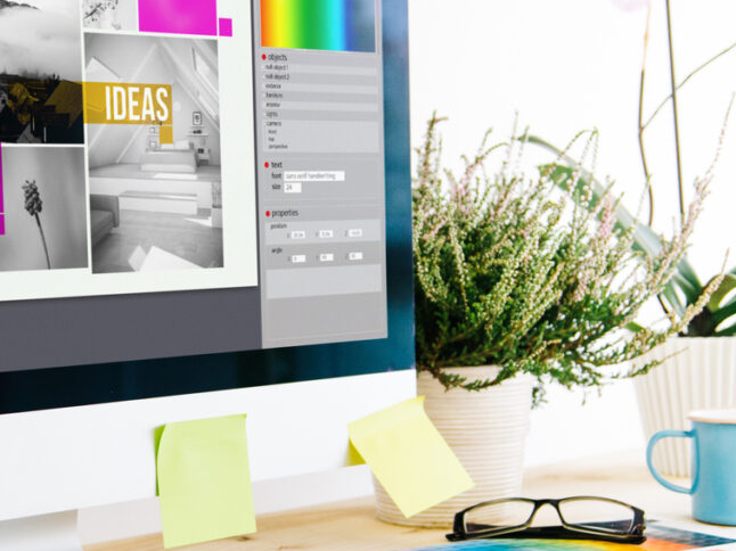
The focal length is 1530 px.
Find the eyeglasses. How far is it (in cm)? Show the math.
Position in the image: (567, 524)
Edge pixels: (452, 519), (642, 519)
Span in pixels = 642 − 452 = 190 px
Real span ≈ 15.8 cm
Depth = focal length × real span / span in pixels = 1530 × 15.8 / 190 = 127.2 cm
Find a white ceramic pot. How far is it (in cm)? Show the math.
Position in the image: (473, 441)
Edge pixels: (425, 526), (516, 377)
Span in pixels = √((516 − 425)² + (526 − 377)²) = 175 px
Real span ≈ 15.0 cm
Depth = focal length × real span / span in pixels = 1530 × 15.0 / 175 = 131.1 cm
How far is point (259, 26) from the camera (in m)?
1.164
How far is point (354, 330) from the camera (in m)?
1.205
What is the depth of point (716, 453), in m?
1.257
